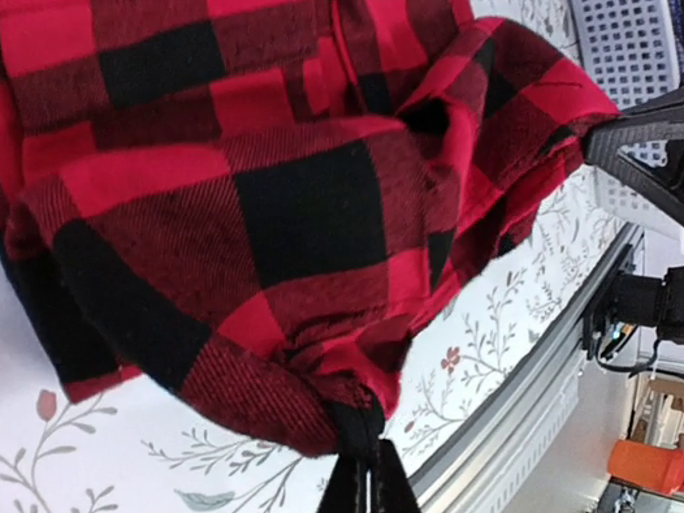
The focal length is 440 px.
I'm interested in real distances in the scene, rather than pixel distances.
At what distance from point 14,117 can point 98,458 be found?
0.116 m

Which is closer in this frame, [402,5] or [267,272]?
[267,272]

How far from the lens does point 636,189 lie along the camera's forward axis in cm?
17.0

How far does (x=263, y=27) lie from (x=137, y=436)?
148 millimetres

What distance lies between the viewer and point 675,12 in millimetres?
257

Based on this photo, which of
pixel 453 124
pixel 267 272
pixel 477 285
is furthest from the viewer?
pixel 477 285

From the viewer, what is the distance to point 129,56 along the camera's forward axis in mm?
110

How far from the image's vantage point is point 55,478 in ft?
0.399

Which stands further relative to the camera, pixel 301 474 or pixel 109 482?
pixel 301 474

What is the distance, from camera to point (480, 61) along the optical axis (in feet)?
0.553

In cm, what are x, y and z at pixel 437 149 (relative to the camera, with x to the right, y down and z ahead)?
(3.3, -3.8, 15.0)

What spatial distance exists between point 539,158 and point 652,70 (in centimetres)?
26.5

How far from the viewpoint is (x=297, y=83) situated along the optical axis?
0.469ft

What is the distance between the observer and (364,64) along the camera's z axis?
0.555ft

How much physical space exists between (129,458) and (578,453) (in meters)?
0.566

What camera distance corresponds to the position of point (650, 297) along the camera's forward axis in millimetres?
428

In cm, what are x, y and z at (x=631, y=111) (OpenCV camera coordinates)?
(12.8, -6.3, 16.0)

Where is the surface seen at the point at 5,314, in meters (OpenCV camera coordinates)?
(-0.104, 0.019, 0.110)

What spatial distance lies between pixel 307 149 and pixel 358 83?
65mm

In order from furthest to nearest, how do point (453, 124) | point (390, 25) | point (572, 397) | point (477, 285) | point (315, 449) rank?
point (572, 397)
point (477, 285)
point (390, 25)
point (453, 124)
point (315, 449)

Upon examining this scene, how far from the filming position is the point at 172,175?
104mm

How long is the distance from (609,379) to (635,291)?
0.179 meters

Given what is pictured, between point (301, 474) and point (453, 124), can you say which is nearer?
point (453, 124)
